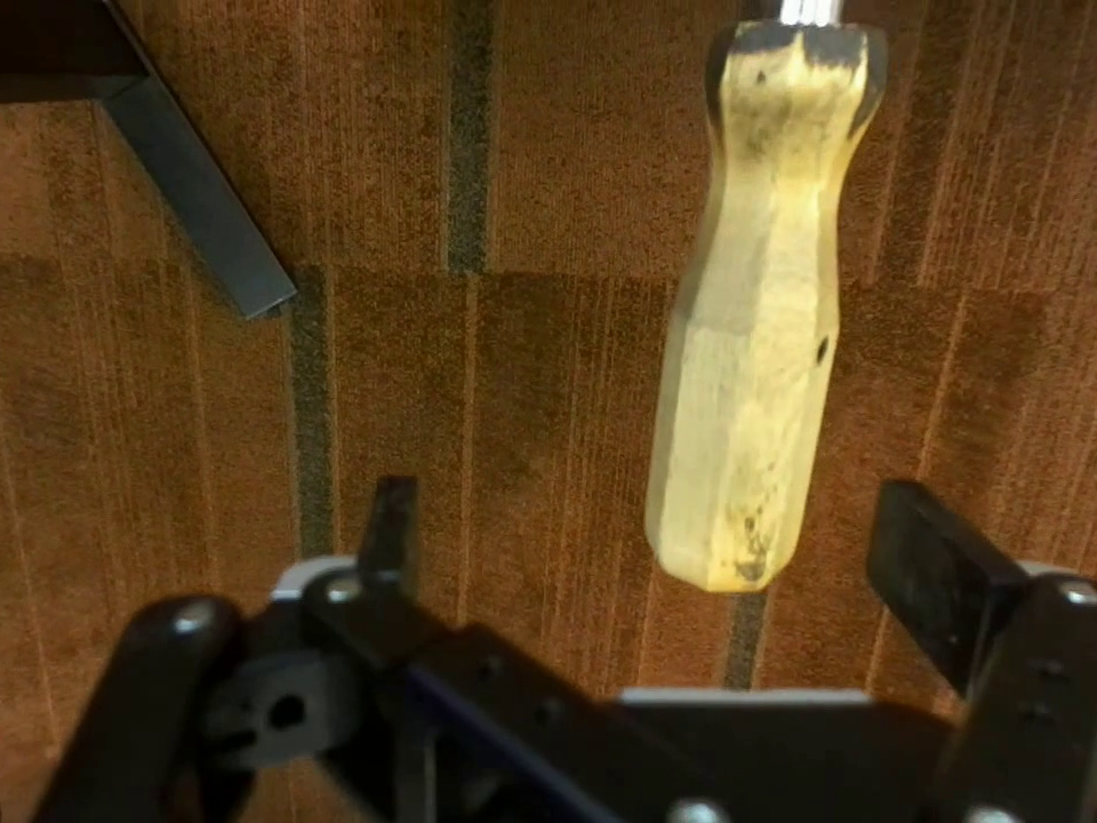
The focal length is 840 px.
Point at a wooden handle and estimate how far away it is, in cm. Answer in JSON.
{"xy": [794, 76], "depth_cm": 15.7}
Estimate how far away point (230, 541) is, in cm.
116.6
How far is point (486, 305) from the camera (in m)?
1.053
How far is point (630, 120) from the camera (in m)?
0.977
